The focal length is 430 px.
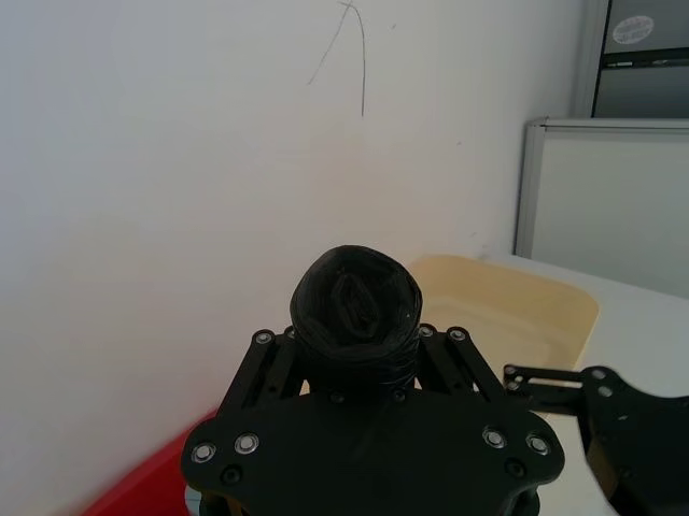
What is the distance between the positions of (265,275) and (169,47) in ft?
0.715

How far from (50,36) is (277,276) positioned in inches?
10.59

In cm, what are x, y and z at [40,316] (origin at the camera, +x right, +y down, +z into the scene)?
(-20.5, 3.9, 28.4)

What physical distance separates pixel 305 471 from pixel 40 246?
10.46 inches

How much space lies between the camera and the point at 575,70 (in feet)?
2.914

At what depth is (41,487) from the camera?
1.018 feet

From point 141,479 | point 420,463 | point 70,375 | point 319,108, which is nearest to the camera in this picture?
point 420,463

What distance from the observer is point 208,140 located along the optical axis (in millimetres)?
345

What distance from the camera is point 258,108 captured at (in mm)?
372

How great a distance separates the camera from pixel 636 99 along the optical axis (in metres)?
0.839

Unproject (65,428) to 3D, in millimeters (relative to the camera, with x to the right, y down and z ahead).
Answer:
(-206, 126, 311)

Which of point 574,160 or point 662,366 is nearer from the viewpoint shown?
point 662,366

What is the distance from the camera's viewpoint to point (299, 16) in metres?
0.378

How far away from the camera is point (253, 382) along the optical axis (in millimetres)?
140

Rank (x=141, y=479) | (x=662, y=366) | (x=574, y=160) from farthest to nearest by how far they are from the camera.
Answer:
(x=574, y=160)
(x=662, y=366)
(x=141, y=479)

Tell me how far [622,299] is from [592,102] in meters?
0.452

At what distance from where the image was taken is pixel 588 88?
88.5 cm

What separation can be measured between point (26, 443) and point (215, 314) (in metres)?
0.165

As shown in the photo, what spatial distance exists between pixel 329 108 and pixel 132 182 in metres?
0.213

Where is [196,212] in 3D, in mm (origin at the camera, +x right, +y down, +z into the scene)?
(-123, -39, 355)

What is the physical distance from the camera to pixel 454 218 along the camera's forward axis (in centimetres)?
69.9

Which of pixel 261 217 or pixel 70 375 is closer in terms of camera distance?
pixel 70 375

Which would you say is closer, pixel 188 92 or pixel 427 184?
pixel 188 92
